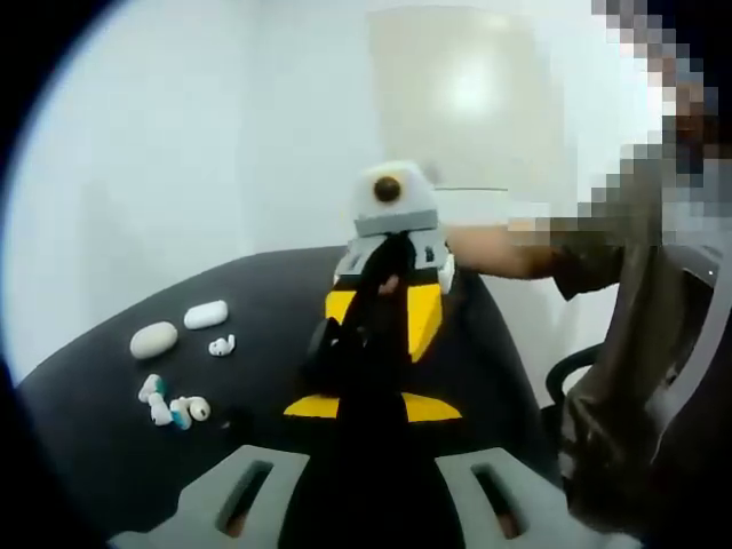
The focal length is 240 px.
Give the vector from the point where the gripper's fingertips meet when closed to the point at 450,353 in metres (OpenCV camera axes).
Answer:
(0.059, 0.001, 0.041)

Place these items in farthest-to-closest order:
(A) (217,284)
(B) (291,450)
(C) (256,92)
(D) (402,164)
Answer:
1. (C) (256,92)
2. (A) (217,284)
3. (D) (402,164)
4. (B) (291,450)

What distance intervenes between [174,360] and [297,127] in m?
0.777

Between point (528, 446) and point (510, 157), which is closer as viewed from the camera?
point (528, 446)

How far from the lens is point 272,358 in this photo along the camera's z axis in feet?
0.570

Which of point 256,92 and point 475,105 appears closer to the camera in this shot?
point 475,105

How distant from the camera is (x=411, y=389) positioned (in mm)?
134

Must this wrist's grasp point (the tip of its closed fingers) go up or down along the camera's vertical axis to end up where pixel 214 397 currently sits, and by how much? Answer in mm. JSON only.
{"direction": "down", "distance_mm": 27}

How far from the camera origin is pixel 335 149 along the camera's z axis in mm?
670

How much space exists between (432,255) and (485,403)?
11.3cm

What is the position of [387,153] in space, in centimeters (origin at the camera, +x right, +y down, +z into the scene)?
(4.3, -38.0, 64.4)

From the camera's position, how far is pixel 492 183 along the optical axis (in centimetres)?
59.8

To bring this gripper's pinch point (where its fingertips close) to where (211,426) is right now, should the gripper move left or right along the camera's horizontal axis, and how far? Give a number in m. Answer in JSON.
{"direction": "left", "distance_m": 0.093}

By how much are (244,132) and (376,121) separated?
1.668ft

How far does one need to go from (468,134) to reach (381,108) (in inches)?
10.62

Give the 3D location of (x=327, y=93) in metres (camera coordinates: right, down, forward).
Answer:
(-0.146, -0.618, 0.603)

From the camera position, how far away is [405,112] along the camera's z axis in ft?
1.918

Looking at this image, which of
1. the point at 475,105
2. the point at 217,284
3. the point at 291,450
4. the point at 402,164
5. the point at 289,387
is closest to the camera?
the point at 291,450

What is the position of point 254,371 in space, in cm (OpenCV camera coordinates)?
(-8.8, 6.6, 15.8)

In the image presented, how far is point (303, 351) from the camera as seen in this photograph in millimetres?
184

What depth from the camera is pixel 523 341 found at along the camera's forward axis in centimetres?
71.3

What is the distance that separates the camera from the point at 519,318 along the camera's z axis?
0.694 m

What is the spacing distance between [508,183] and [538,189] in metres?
0.102

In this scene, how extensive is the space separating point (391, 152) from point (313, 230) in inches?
13.91

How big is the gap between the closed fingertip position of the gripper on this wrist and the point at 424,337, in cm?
3.7

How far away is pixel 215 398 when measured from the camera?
0.124 m
